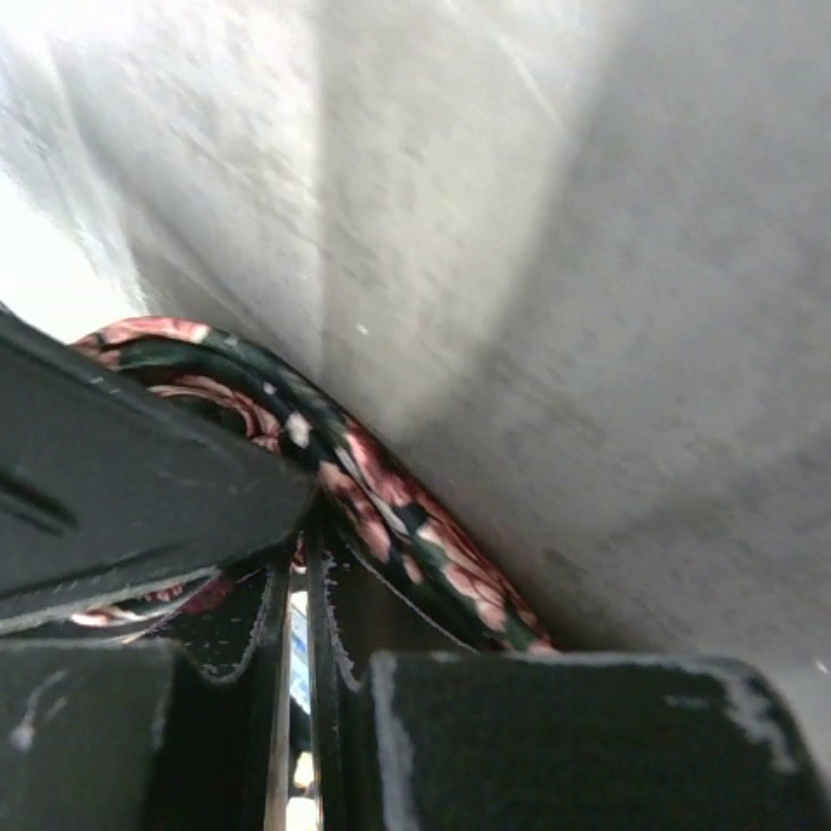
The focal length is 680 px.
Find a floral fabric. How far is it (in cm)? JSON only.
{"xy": [200, 366], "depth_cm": 11.7}
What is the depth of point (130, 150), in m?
0.102
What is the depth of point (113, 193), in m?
0.120
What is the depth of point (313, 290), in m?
0.087
